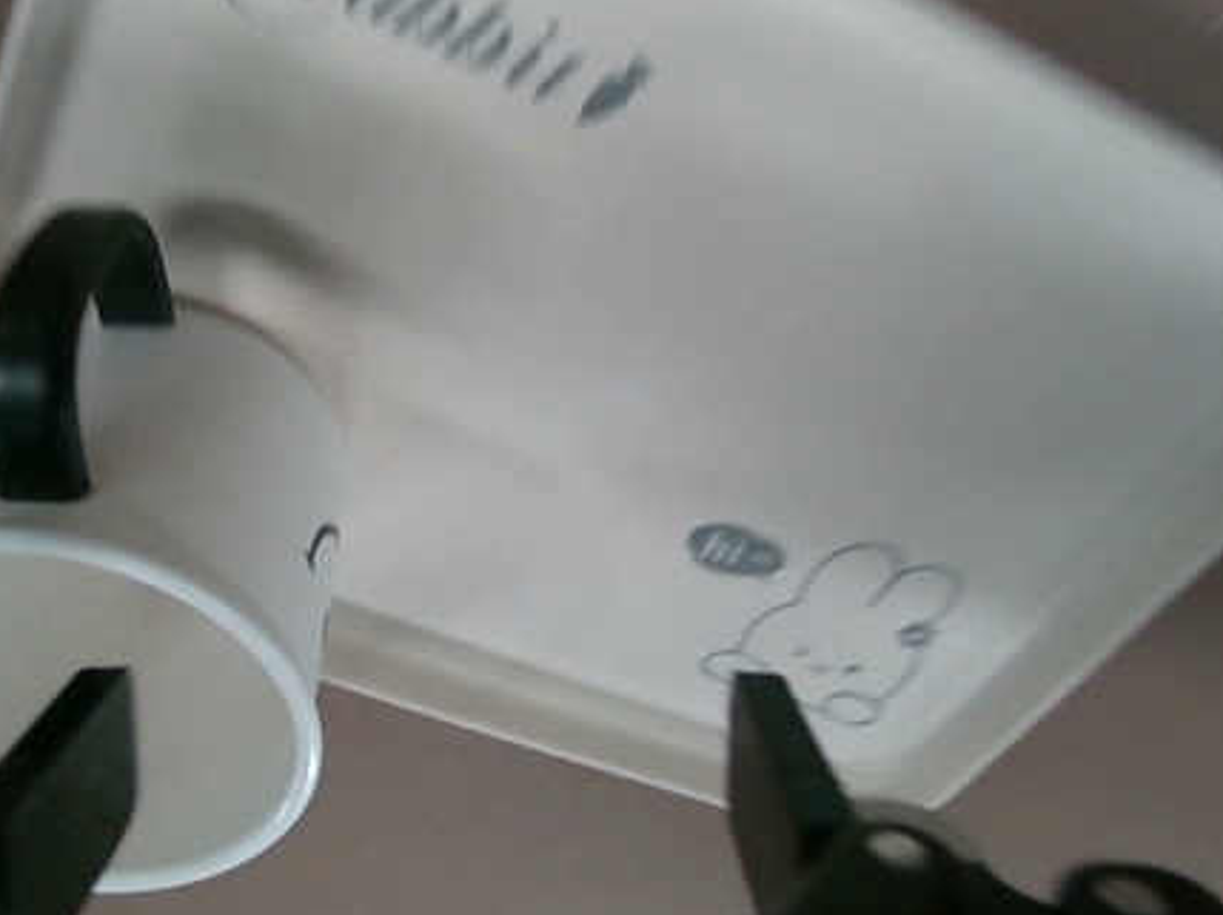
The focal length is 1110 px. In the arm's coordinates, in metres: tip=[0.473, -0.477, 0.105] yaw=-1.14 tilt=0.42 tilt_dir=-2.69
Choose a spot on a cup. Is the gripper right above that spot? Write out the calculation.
Cup: at (75, 622)
Spot straight below the gripper: (447, 363)
Gap right in the image ≈ -0.085 m
Gap up in the image ≈ -0.043 m
Image right, in the arm's axes = (cos(yaw), sin(yaw)) = (cos(-1.14), sin(-1.14)) = (0.418, -0.909)
Image up, in the arm's axes = (-sin(yaw), cos(yaw)) = (0.909, 0.418)
Move = gap right * image right + gap up * image up = -0.085 * (0.418, -0.909) + (-0.043) * (0.909, 0.418) = (-0.075, 0.059) m
New position = tip + move = (0.473, -0.477) + (-0.075, 0.059) = (0.398, -0.418) m
Distance to move = sqrt((-0.075)^2 + 0.059^2) = 0.095 m
Lined up (within 0.02 m)? 0.095 >= 0.02, so no
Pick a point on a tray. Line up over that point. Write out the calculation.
Tray: at (719, 255)
Spot straight below the gripper: (447, 363)
Gap right in the image ≈ 0.061 m
Gap up in the image ≈ 0.027 m
Image right, in the arm's axes = (cos(yaw), sin(yaw)) = (cos(-1.14), sin(-1.14)) = (0.418, -0.909)
Image up, in the arm's axes = (-sin(yaw), cos(yaw)) = (0.909, 0.418)
Move = gap right * image right + gap up * image up = 0.061 * (0.418, -0.909) + 0.027 * (0.909, 0.418) = (0.050, -0.044) m
New position = tip + move = (0.473, -0.477) + (0.050, -0.044) = (0.523, -0.521) m
Distance to move = sqrt(0.050^2 + (-0.044)^2) = 0.067 m
Lined up already (within 0.02 m)? 0.067 >= 0.02, so no
